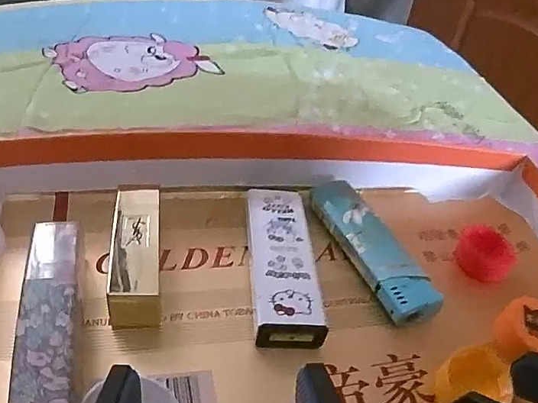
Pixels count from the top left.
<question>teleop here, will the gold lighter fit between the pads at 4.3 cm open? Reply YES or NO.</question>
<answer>YES.</answer>
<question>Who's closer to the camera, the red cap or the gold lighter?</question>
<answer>The gold lighter.</answer>
